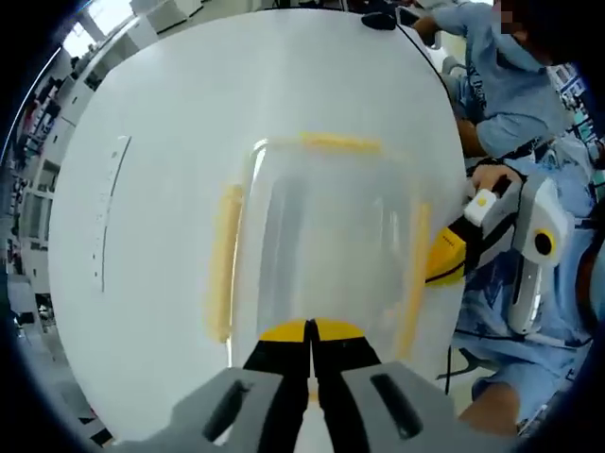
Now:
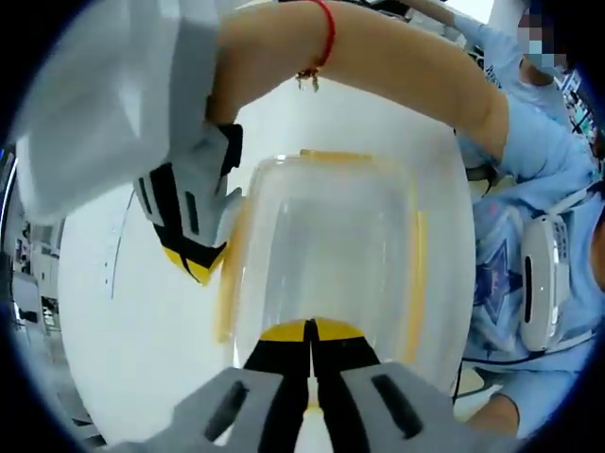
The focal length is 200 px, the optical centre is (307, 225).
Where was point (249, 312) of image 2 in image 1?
[245, 306]
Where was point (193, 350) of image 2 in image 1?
[191, 346]
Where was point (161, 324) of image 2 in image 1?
[156, 320]
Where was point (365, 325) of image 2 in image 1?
[364, 316]
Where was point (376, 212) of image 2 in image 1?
[377, 201]
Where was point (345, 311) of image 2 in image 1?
[344, 304]
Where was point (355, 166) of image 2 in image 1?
[355, 151]
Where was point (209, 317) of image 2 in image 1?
[204, 312]
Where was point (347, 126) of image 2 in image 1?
[346, 107]
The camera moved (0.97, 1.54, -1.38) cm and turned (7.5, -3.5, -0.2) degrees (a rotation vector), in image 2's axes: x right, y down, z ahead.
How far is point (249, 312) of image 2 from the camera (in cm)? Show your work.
In image 1: (245, 306)
Lens distortion: too large to triangulate
Depth ≈ 19.8 cm
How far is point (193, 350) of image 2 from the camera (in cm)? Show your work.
In image 1: (191, 346)
Lens distortion: too large to triangulate
Depth ≈ 18.8 cm
